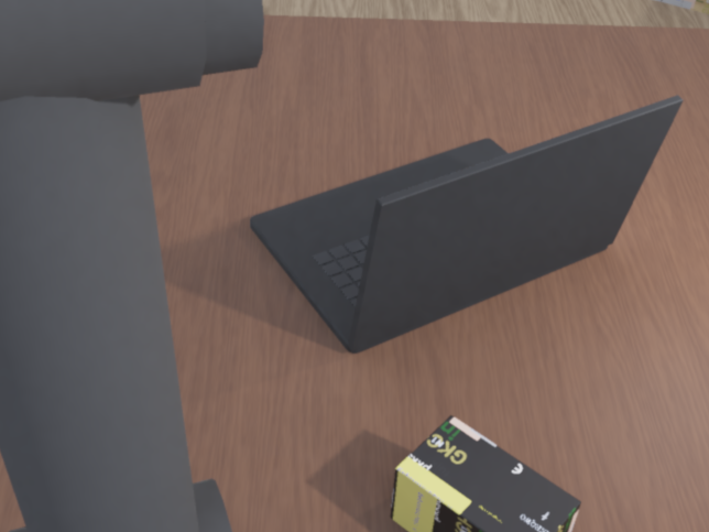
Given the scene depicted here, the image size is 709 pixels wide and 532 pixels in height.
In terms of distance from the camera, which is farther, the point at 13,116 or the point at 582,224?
the point at 582,224

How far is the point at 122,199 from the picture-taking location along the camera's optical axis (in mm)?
335

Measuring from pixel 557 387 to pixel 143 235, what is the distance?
23.95 inches

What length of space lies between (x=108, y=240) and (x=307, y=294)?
620mm

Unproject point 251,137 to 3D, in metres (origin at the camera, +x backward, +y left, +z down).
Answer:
(-1.167, 0.124, -0.155)

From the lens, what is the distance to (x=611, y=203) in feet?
3.139

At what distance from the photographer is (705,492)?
807 millimetres

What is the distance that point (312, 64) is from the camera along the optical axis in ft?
4.253

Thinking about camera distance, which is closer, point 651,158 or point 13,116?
point 13,116

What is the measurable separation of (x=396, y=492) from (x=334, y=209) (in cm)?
38.6

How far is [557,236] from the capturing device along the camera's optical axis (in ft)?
3.110

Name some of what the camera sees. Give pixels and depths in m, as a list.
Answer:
- box (483,510): 0.708 m
- laptop (460,225): 0.834 m

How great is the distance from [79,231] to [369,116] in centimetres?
90.8

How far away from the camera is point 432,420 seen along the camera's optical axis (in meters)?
0.855

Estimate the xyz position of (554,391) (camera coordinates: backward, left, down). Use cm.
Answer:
(-88.4, -18.3, 11.5)

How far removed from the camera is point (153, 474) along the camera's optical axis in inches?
16.68

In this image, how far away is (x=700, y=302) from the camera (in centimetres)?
98.0

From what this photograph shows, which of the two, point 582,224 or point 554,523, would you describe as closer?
point 554,523
